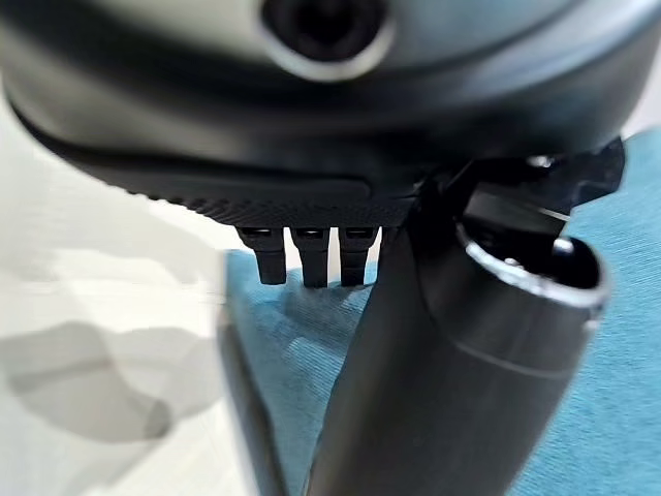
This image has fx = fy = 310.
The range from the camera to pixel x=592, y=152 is 6 cm.
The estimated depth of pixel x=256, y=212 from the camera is 8 cm.
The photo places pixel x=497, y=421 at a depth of 6 cm.
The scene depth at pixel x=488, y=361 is 6 cm.
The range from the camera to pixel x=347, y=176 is 6 cm.
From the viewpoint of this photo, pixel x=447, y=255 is 6 cm away.
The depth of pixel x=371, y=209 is 8 cm.
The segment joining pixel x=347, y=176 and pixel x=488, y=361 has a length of 4 cm.
